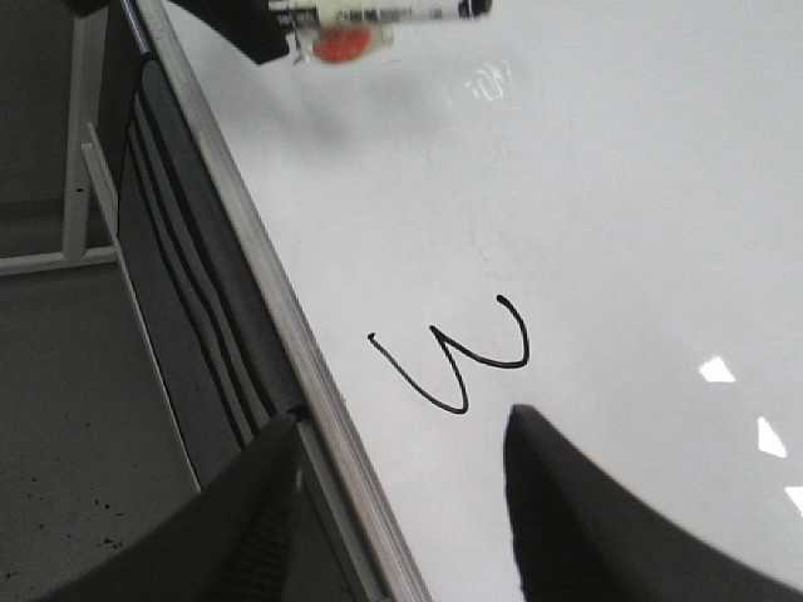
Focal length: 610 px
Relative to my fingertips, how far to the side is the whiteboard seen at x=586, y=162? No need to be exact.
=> Right 9 centimeters.
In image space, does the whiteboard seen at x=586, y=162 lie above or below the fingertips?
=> Above.
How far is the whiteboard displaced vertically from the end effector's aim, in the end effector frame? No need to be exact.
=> Up 2 centimeters.
